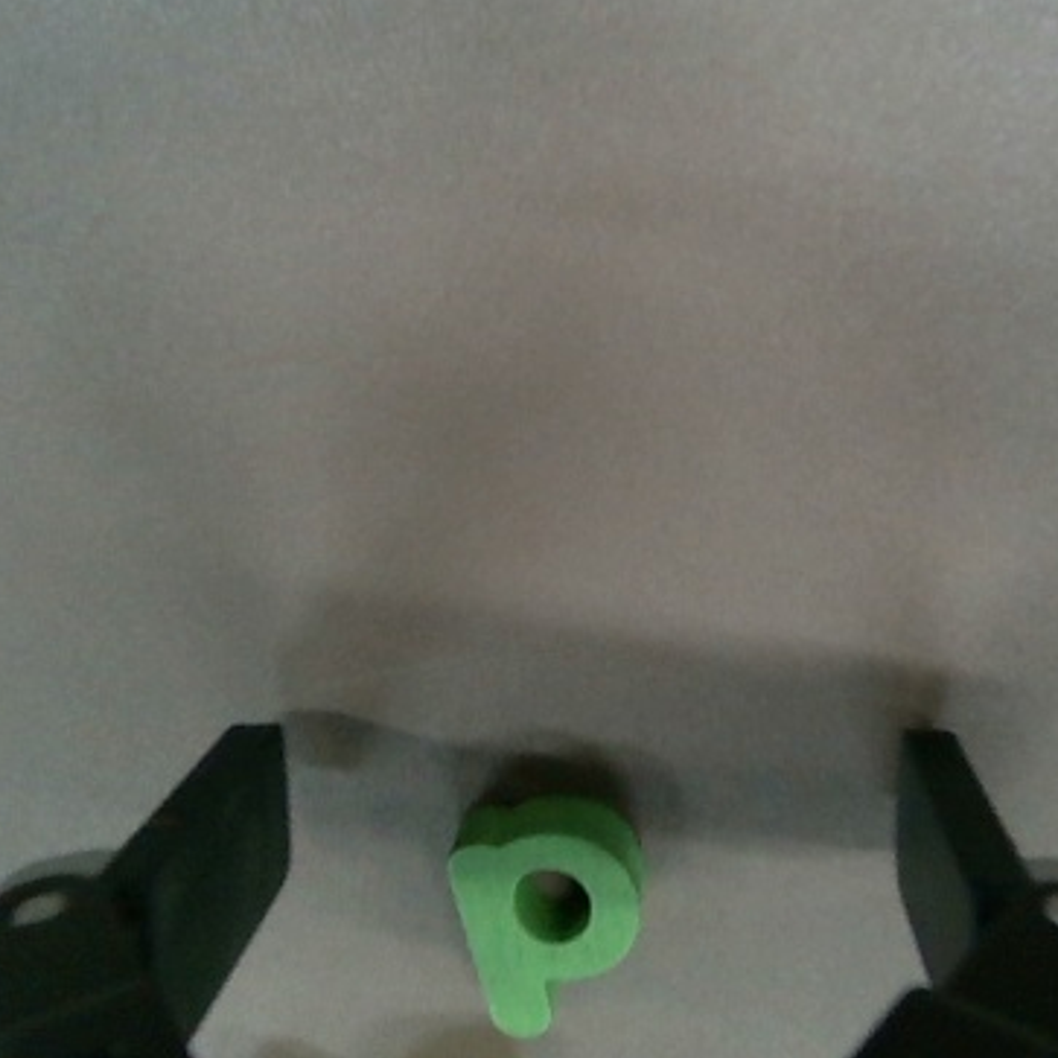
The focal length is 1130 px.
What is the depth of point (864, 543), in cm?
14.0
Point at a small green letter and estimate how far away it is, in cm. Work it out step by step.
Location: (546, 872)
Endpoints: (468, 933), (641, 882)
Span in pixels = √((641 - 468)² + (933 - 882)²) = 180 px
Actual span ≈ 2.5 cm
Depth = focal length × actual span / span in pixels = 1130 × 2.5 / 180 = 15.7 cm
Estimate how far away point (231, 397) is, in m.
0.138
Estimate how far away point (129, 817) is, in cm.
15.6
